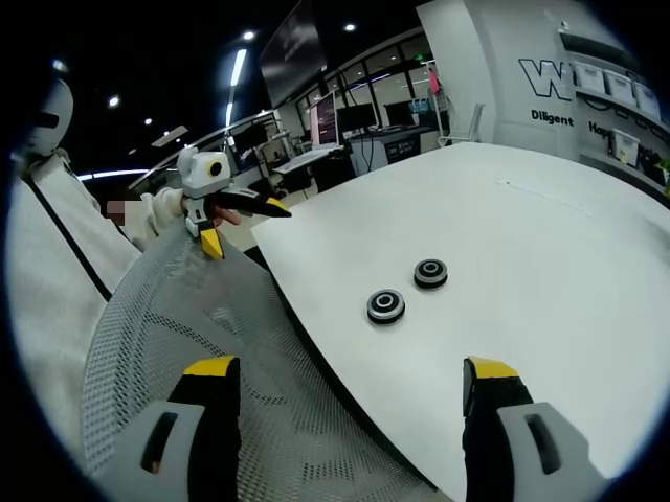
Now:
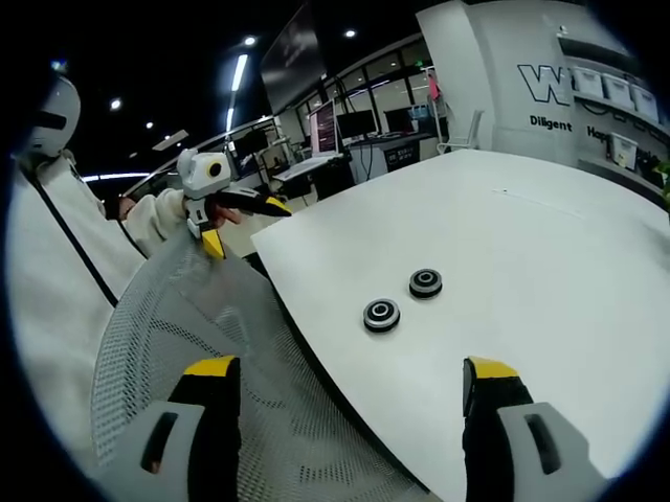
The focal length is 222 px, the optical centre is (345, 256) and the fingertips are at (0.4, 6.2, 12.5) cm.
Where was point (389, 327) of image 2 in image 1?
[394, 319]
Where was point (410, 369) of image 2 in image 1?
[415, 362]
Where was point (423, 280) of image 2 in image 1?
[428, 270]
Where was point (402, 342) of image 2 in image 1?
[406, 334]
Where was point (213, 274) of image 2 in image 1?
[211, 272]
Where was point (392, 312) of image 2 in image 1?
[396, 303]
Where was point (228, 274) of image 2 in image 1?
[227, 270]
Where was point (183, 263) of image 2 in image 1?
[180, 261]
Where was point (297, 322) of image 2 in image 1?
[298, 314]
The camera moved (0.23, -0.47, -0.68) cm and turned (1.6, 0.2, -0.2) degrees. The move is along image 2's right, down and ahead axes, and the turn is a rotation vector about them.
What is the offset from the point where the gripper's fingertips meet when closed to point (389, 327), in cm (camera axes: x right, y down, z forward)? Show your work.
In image 1: (394, 319)
Lens distortion: small
Corrected for the turn = (394, 319) rotated by (-1.6, -0.2, 0.2) degrees = (393, 326)
Disparity in x = 393 - 389 = 4 px, too small to triangulate
Estimated depth ≈ 23.7 cm
Right of the camera ≈ 5.0 cm
Down from the camera ≈ 8.0 cm
Offset = (right, down, depth) - fingertips = (5.0, 8.0, 23.7) - (0.4, 6.2, 12.5) = (4.6, 1.8, 11.2) cm
Between the fingers? no
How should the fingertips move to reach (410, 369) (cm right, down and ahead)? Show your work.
In image 1: (415, 362)
Lens distortion: too large to triangulate
Estimated depth ≈ 19.5 cm
Right of the camera ≈ 6.6 cm
Down from the camera ≈ 11.3 cm
Offset = (right, down, depth) - fingertips = (6.6, 11.3, 19.5) - (0.4, 6.2, 12.5) = (6.2, 5.1, 7.0) cm
Between the fingers? no
